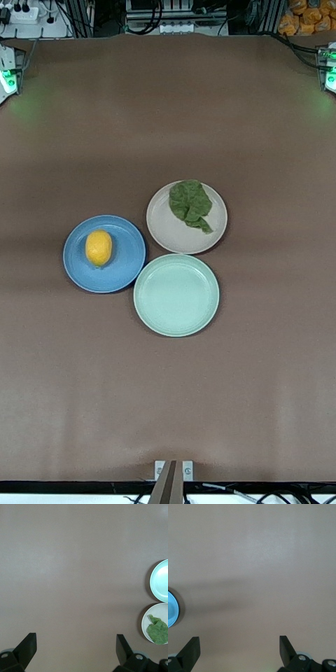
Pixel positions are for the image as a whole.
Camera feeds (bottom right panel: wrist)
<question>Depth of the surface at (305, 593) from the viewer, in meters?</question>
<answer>Around 0.612 meters.</answer>
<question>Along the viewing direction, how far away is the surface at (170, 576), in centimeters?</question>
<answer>I'd say 56.9 centimeters.</answer>
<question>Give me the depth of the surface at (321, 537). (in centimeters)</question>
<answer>It's 57.2 centimeters away.</answer>
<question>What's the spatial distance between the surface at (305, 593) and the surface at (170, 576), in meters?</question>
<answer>It comes to 0.594 meters.</answer>
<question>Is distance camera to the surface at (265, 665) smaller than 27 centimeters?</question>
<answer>No</answer>
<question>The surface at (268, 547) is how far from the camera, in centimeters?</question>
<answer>Depth: 56.9 centimeters.</answer>
